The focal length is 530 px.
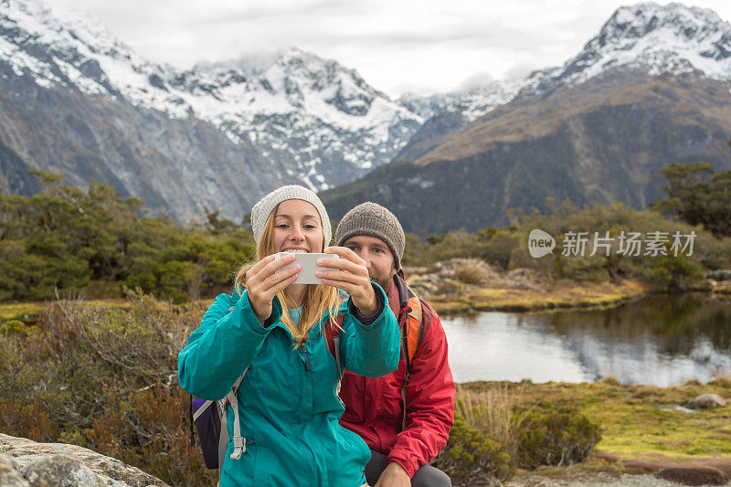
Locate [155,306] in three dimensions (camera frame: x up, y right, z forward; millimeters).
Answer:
(-575, -1911, 4848)

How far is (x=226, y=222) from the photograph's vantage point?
41.6 metres

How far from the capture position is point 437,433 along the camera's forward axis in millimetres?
2203

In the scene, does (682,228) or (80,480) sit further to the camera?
(682,228)

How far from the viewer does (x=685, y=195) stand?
45656mm

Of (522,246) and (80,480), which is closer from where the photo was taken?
(80,480)

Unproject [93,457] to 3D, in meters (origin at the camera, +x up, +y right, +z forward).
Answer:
(-0.85, -1.08, 2.12)

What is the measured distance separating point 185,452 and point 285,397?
1946 millimetres

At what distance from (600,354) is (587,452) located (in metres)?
11.8

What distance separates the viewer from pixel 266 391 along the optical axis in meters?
1.76

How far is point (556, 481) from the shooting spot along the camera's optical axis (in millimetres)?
4699

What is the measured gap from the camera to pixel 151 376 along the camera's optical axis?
427 cm

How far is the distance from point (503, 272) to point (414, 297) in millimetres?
34440

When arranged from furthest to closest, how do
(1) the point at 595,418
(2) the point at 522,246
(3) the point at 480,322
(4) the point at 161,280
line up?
(2) the point at 522,246 → (3) the point at 480,322 → (4) the point at 161,280 → (1) the point at 595,418

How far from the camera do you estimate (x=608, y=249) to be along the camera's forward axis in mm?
33531

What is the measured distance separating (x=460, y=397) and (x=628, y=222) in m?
35.3

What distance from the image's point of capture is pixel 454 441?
4.16 metres

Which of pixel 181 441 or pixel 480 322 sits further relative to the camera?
pixel 480 322

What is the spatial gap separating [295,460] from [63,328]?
3923mm

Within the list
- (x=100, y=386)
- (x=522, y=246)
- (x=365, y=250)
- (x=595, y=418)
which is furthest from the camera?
(x=522, y=246)

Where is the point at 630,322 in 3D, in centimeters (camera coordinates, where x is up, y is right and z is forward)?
(-313, 1054, 2119)

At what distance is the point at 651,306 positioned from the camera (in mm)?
24875

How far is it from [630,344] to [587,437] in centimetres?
1336
